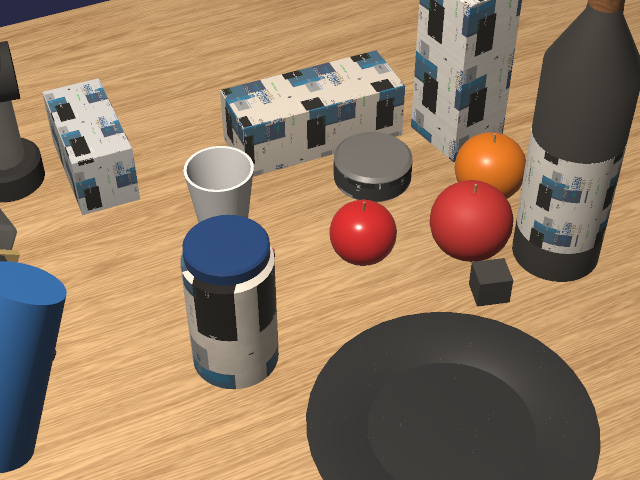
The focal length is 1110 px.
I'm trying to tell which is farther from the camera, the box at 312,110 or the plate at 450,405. box
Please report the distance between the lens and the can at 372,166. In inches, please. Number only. 46.6
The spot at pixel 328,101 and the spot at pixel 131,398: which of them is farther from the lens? spot at pixel 328,101
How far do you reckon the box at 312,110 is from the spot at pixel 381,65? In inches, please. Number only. 4.4
